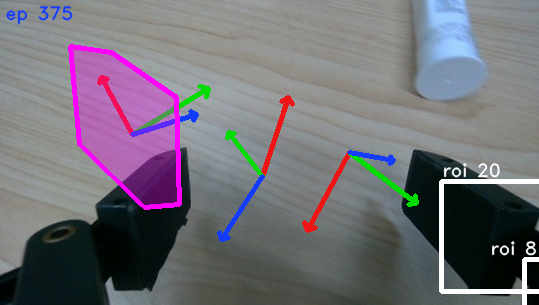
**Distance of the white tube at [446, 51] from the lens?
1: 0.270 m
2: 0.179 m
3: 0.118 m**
3

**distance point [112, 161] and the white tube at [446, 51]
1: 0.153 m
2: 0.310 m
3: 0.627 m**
1

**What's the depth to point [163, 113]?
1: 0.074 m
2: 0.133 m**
2

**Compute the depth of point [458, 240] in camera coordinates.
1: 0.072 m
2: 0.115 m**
1

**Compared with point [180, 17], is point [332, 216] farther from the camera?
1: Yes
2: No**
2

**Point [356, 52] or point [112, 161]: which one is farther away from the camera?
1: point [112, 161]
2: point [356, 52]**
2

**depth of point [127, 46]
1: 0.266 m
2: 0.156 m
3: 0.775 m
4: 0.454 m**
2

